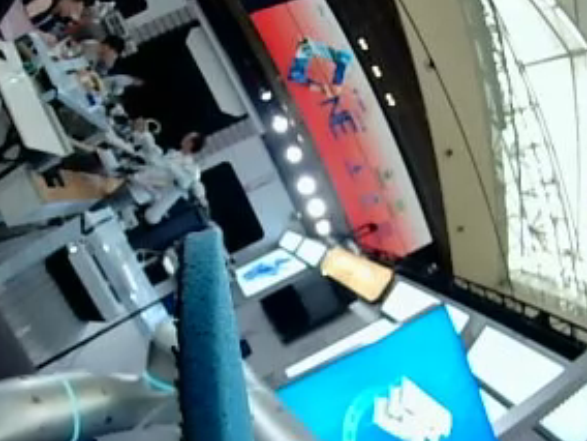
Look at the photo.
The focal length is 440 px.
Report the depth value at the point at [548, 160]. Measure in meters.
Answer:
Roughly 5.080 m.
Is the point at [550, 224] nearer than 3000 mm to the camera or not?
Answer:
No
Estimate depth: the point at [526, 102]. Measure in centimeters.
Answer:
About 516.0 cm from the camera.
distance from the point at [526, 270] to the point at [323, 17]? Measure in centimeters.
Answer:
Best guess: 472.0 cm.
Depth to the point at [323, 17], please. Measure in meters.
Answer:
Close to 6.358 m.
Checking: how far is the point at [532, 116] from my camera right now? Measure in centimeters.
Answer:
Roughly 514.3 cm.
